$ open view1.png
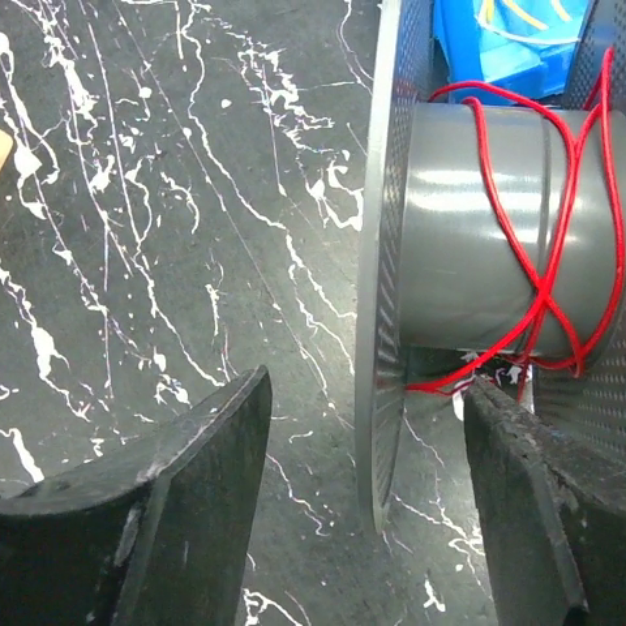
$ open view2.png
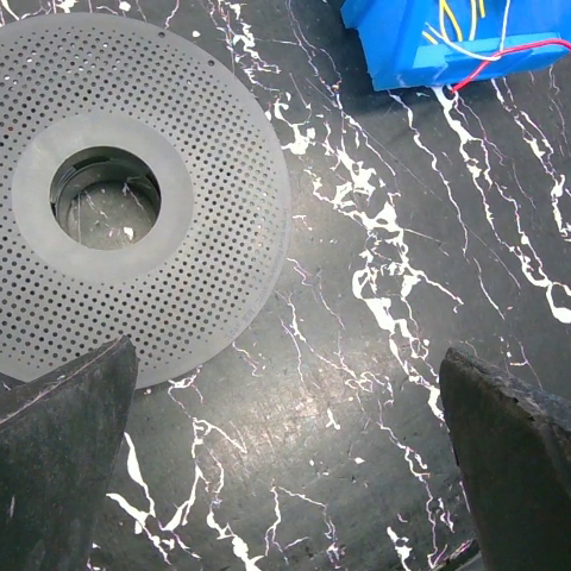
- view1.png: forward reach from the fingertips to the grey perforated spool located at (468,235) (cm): 3
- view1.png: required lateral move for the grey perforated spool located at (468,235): right
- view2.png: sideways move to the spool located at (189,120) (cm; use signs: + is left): 5
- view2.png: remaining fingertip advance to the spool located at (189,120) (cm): 17
